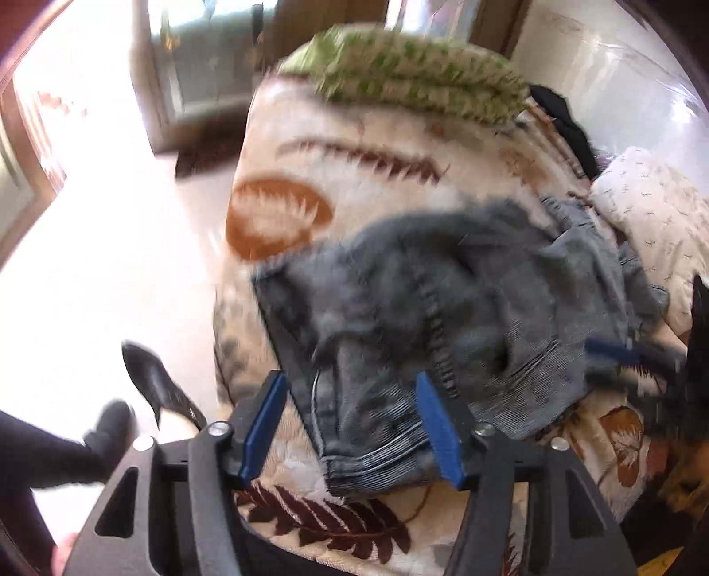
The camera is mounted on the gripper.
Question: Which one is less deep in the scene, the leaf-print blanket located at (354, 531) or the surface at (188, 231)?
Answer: Going with the leaf-print blanket located at (354, 531).

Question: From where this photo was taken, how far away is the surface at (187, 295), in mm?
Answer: Looks like 633mm.

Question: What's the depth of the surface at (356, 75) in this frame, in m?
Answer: About 0.324m from the camera.

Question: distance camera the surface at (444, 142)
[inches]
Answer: 14.1in.

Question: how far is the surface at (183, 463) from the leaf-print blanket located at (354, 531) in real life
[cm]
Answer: Around 14.0cm, point to point.

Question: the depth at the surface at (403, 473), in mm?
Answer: It's 121mm away.

